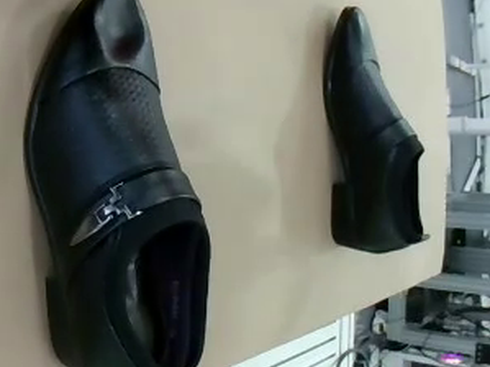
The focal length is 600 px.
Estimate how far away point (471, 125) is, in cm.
251.9
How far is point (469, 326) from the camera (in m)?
2.66
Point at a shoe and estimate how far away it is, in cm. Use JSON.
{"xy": [118, 203], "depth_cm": 34.5}
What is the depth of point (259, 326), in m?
0.58
